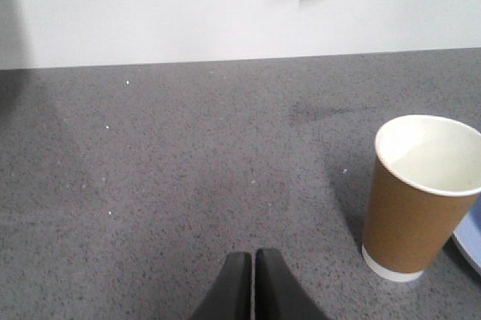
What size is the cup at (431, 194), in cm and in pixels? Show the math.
Physical size ≈ 13.3 cm
Endpoints: (422, 272), (441, 117)
Size in the image = √((441 - 422)² + (272 - 117)²) = 156 px
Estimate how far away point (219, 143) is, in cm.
52.3
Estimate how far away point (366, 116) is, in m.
0.566
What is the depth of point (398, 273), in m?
0.371
